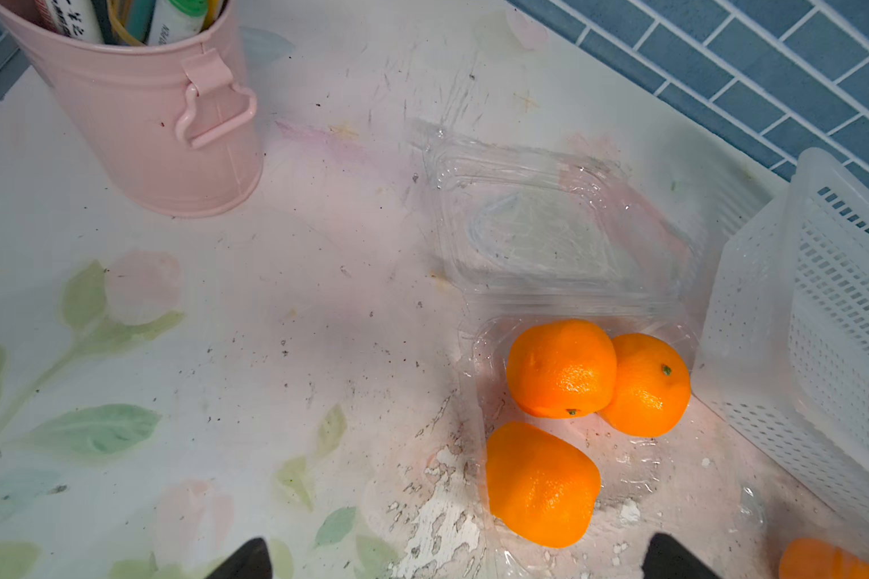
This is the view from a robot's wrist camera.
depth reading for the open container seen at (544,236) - 0.353 meters
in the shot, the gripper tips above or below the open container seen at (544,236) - below
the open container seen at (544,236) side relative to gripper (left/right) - right
